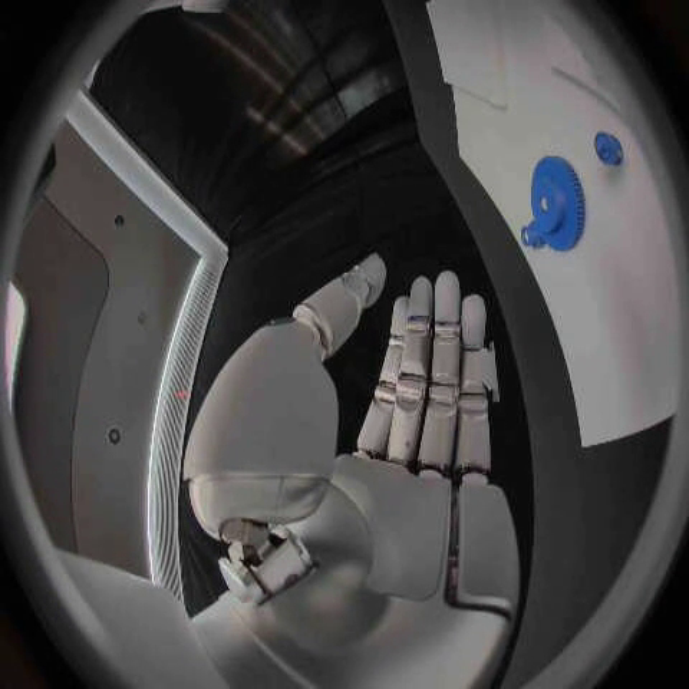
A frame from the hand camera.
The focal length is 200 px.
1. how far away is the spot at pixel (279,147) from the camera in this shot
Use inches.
33.8 inches
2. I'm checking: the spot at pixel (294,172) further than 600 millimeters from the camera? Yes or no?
Yes
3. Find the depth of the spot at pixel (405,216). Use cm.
66.9 centimeters
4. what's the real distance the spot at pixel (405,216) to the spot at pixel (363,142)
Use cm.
53.7 centimeters
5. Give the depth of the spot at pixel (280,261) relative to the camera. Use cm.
94.6 centimeters
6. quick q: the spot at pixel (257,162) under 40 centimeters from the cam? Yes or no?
No
